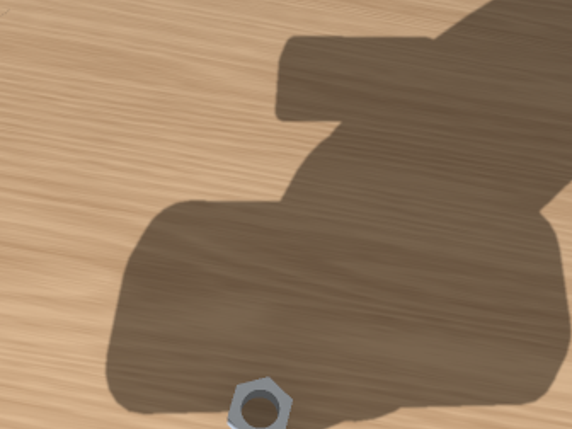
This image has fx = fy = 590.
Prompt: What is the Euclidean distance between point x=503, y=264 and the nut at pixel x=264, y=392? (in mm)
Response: 93 millimeters

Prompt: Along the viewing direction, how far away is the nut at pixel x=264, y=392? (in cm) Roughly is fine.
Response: 16 centimeters

